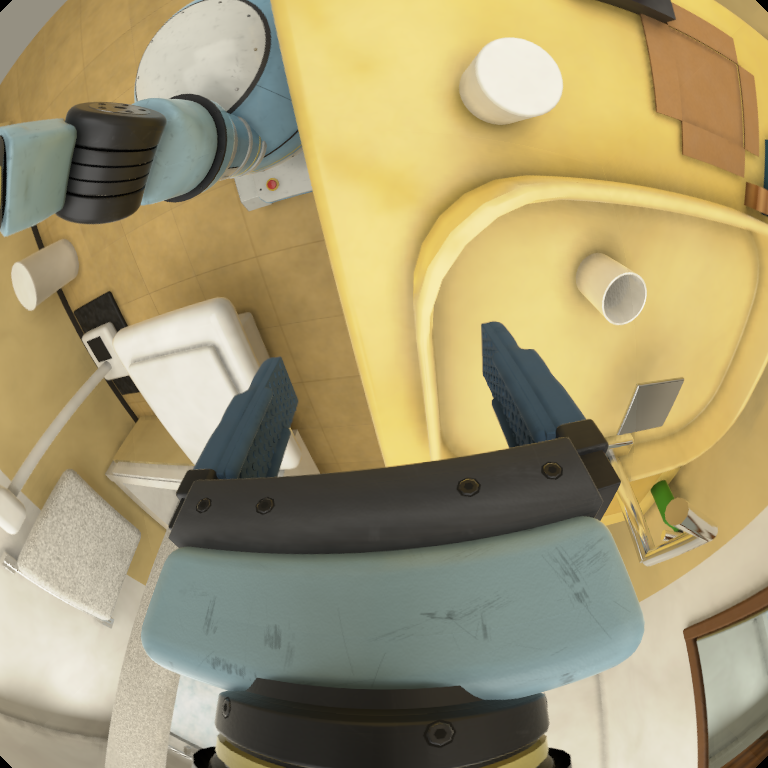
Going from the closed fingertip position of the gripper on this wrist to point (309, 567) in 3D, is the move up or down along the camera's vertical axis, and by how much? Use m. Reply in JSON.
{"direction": "down", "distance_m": 0.042}

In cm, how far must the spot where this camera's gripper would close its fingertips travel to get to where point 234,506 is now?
10.2

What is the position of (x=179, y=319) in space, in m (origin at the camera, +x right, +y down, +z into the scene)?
(-0.721, -0.227, 0.962)

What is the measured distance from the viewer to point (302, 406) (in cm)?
183.4

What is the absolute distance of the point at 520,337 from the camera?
488mm

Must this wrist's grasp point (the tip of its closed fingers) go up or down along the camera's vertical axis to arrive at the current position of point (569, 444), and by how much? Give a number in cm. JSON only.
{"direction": "down", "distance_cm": 2.3}

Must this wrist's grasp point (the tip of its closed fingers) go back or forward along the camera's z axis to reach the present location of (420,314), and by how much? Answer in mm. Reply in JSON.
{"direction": "forward", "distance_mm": 215}

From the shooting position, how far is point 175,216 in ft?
3.703

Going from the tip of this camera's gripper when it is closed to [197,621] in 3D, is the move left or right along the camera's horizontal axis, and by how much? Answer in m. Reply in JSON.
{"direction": "left", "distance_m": 0.034}

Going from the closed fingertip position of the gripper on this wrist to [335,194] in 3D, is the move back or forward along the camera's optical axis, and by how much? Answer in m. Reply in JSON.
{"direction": "forward", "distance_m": 0.230}

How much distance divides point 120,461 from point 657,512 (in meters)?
3.020

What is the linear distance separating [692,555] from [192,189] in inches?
64.66

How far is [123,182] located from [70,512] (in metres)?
2.062

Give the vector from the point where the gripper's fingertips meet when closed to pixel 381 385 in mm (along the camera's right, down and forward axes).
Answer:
(-4, 12, 438)

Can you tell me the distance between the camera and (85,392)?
4.334 ft

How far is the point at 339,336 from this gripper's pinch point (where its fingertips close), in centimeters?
140.6

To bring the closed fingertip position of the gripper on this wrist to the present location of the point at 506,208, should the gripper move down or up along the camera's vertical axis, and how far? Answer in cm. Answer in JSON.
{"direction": "up", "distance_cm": 17.0}

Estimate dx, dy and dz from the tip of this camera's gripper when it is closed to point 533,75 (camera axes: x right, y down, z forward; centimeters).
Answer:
(14.9, -29.8, 3.6)

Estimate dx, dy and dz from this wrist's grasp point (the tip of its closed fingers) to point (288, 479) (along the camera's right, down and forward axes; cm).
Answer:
(-2.2, 3.1, -8.4)

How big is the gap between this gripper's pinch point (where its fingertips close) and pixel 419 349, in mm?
253
